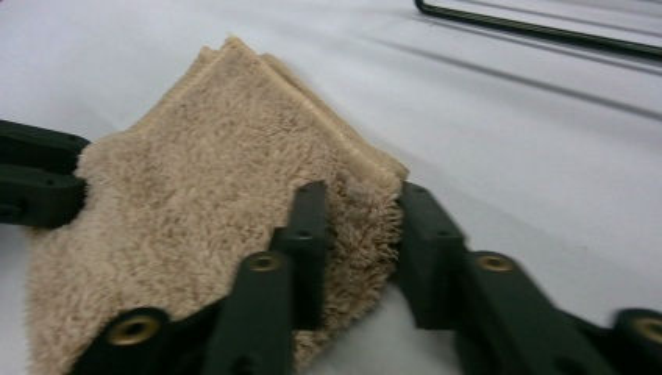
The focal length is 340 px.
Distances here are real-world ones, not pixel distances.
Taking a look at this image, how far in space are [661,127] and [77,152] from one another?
216mm

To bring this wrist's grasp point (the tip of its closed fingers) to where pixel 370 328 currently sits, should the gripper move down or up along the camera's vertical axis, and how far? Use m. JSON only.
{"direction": "down", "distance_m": 0.034}

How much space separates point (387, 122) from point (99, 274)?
11.4 centimetres

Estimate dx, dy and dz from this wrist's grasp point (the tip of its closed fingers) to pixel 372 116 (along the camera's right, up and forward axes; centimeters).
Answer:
(0.9, 3.6, 2.9)

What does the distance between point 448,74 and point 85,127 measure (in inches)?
7.56

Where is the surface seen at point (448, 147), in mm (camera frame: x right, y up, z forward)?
(44, 15, 125)

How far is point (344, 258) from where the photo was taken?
0.090 meters

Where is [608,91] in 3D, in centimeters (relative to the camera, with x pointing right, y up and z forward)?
(9.9, 3.4, 12.0)

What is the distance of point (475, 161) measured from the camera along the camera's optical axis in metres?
0.120

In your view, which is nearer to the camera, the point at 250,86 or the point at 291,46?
the point at 250,86

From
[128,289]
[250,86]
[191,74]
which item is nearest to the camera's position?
[128,289]

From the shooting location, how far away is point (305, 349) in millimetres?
84

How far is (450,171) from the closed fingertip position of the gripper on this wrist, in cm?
3.7

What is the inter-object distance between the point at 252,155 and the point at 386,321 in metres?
0.071

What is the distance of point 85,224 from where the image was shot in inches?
4.92

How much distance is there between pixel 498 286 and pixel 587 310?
0.174 ft

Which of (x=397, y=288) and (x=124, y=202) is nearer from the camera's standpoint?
(x=397, y=288)

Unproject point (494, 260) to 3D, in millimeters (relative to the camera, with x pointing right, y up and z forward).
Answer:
(33, -15, 67)

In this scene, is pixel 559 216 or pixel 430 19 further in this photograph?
pixel 430 19

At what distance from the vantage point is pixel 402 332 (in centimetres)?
9.9

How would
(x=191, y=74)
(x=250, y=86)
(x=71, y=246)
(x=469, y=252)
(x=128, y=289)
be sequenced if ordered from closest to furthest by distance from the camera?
(x=469, y=252)
(x=128, y=289)
(x=71, y=246)
(x=250, y=86)
(x=191, y=74)

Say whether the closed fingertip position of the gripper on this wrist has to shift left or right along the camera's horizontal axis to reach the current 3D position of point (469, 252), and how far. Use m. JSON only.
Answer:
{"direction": "right", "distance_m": 0.020}

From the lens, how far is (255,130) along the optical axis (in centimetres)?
12.8

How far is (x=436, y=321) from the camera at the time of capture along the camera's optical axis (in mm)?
73

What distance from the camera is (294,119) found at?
0.121 metres

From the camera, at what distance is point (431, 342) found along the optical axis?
0.096 m

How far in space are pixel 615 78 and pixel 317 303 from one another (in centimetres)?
13.3
